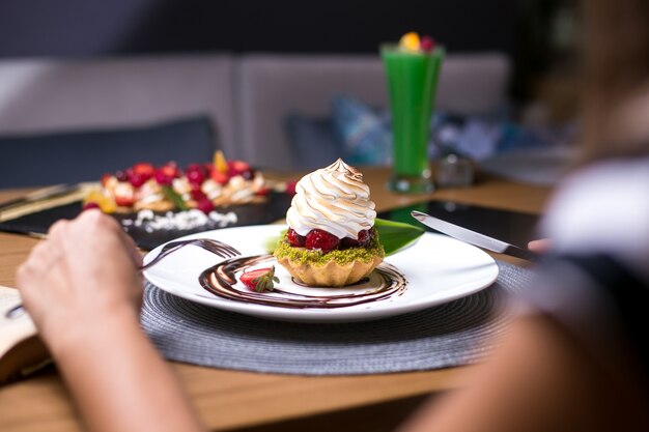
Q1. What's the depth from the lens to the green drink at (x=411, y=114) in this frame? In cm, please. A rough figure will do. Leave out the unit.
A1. 165

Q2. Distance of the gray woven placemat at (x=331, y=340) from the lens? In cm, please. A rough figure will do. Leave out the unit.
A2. 101

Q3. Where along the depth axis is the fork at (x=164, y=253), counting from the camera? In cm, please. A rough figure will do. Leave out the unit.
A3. 111

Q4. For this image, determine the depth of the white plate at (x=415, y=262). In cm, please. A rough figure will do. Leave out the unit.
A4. 116

